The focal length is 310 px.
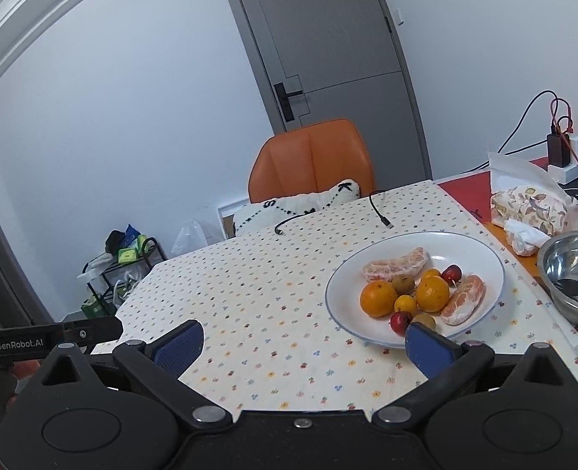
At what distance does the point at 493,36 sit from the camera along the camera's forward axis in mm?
748

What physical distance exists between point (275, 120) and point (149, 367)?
73.32 inches

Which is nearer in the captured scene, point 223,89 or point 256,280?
point 256,280

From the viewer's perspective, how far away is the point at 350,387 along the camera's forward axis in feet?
0.895

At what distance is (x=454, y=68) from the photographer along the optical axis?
111.9 centimetres

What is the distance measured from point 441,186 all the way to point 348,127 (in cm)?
47.5

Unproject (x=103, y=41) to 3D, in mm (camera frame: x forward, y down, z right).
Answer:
(1542, -1294, -1244)

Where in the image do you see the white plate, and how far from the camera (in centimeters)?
[480, 247], 33.4 centimeters

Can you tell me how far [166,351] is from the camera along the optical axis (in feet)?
0.325

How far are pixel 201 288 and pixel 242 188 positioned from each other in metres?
1.453

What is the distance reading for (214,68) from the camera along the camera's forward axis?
166.9cm

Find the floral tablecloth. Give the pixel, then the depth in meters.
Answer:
(260, 289), 0.498 meters

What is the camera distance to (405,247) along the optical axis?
0.410 metres

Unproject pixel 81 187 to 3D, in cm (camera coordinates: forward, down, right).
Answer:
(192.8, -36.0, -152.0)

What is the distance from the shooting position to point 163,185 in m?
1.948

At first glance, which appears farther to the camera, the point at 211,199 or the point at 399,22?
the point at 211,199

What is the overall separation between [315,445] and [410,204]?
23.96 inches

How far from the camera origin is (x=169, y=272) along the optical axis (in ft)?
2.299

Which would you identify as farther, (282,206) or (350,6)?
(350,6)
